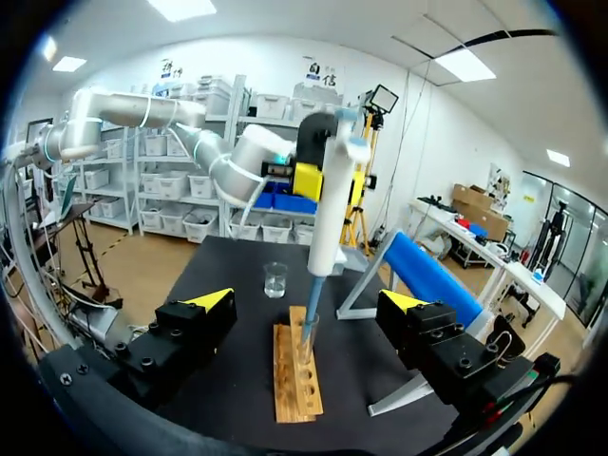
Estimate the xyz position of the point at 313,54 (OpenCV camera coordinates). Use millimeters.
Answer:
(72, -2041, 1813)

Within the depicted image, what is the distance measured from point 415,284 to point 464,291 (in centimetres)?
9.9

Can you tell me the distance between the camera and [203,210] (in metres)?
2.072

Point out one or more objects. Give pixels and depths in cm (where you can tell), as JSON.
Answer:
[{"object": "clear test tube", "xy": [307, 344]}, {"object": "rack", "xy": [296, 381], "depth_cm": 24.1}, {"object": "pipette", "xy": [332, 199]}, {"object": "beaker", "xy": [275, 281]}]

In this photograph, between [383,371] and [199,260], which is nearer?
[383,371]

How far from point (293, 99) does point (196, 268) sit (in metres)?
1.657

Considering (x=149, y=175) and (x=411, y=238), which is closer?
(x=149, y=175)

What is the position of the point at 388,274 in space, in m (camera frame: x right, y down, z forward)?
(0.920, 0.598, 2.125)

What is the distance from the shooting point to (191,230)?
5.873ft

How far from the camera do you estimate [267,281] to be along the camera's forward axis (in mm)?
519

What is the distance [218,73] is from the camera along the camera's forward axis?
5.772 ft

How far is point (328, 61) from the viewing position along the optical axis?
1.865 metres

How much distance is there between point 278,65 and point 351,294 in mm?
2501

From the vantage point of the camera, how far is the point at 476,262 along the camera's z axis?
2.572 m

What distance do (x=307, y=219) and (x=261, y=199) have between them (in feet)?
2.498

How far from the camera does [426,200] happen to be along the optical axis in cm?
215.1

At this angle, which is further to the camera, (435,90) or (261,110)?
(435,90)

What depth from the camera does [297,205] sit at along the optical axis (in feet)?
6.197
